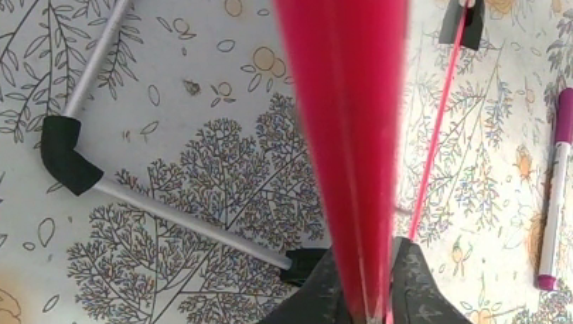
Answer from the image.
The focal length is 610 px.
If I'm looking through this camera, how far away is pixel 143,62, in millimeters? Around 227 mm.
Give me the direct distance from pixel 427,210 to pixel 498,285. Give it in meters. Around 0.071 m.
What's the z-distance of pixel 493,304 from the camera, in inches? Around 12.8 in.
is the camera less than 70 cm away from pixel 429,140 Yes.
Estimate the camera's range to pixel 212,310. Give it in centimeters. Around 22.9 cm.
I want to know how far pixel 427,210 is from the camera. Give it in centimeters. Around 30.5 cm.
